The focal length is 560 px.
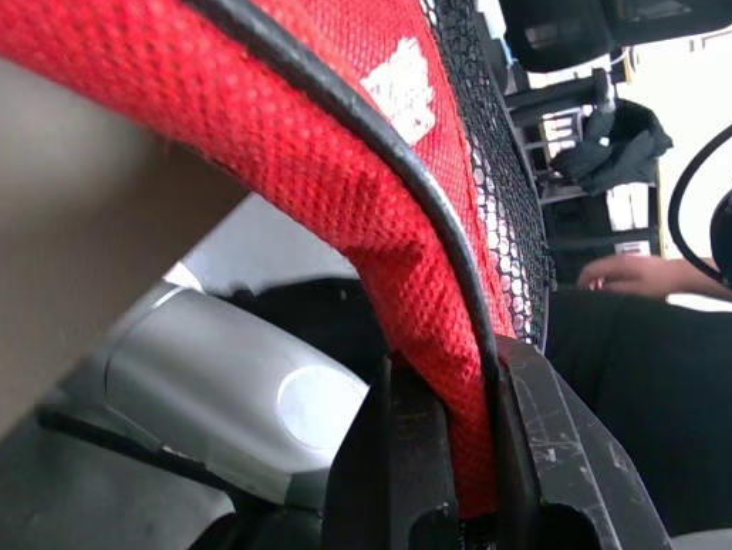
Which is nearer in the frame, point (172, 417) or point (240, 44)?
point (240, 44)

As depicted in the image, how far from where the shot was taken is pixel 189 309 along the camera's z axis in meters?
0.339

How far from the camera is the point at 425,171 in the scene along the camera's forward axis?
0.201ft

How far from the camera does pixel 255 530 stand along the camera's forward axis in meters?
0.294

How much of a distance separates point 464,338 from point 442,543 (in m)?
0.024

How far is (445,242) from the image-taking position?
0.216 feet

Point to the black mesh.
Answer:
(489, 162)

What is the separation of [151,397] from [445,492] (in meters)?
0.295

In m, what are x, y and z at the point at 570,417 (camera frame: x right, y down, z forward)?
(0.026, 0.018, 0.068)

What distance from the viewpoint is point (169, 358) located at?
32.0cm

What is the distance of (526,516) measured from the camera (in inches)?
2.37

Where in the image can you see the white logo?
(402, 81)

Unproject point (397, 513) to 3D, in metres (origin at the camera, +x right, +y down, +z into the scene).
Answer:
(0.003, 0.026, 0.059)

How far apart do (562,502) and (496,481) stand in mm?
18

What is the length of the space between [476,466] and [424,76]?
0.085 meters

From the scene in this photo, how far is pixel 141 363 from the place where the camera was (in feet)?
1.060

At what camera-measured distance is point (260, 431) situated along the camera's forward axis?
0.304 metres

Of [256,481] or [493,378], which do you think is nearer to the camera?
[493,378]

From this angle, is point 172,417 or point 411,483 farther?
point 172,417
